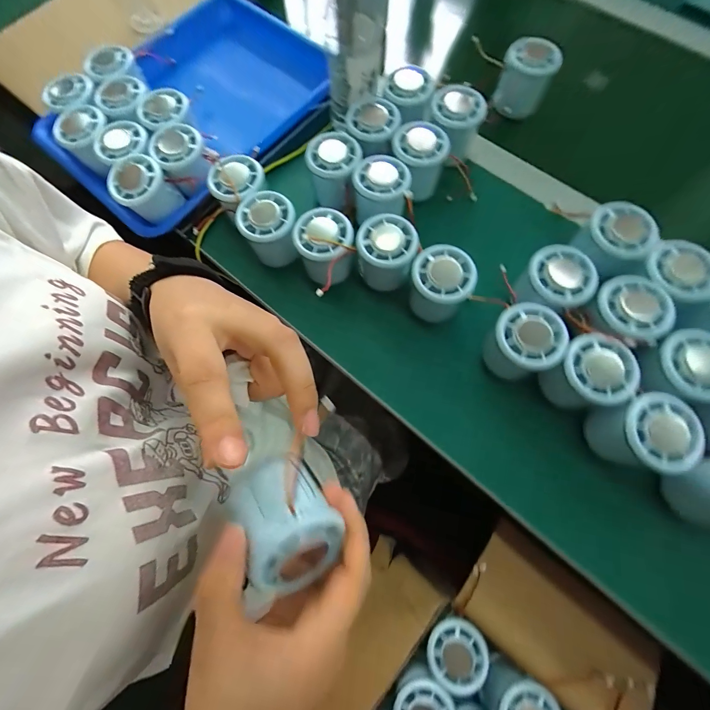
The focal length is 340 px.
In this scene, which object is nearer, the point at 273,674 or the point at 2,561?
the point at 2,561

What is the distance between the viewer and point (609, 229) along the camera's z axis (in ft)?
1.038

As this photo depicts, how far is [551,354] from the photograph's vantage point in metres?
0.279

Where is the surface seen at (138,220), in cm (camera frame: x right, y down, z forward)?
(-24.4, -15.2, 38.2)

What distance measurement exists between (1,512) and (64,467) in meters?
0.028

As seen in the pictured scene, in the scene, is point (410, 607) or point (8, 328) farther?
point (410, 607)

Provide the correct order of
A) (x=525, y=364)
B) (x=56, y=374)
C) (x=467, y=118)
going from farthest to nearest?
1. (x=467, y=118)
2. (x=525, y=364)
3. (x=56, y=374)

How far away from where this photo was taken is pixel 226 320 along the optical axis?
0.586 feet

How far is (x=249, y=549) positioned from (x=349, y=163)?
35.2cm

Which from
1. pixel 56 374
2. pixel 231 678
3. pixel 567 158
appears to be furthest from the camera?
pixel 567 158

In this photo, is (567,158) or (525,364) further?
(567,158)

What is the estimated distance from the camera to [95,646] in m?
0.156

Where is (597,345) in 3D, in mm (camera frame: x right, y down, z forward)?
(203, -8, 283)

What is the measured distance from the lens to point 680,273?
0.296 metres

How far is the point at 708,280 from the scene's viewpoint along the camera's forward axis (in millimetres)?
291

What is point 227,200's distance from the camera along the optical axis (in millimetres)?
349

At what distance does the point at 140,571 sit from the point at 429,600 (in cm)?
31.0

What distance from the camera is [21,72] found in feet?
2.425

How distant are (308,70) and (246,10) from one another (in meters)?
0.149

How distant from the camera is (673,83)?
1.719ft

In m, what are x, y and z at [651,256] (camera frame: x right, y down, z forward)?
(0.261, -0.087, 0.298)

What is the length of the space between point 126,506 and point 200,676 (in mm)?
89

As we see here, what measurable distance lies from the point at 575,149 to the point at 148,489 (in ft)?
2.905
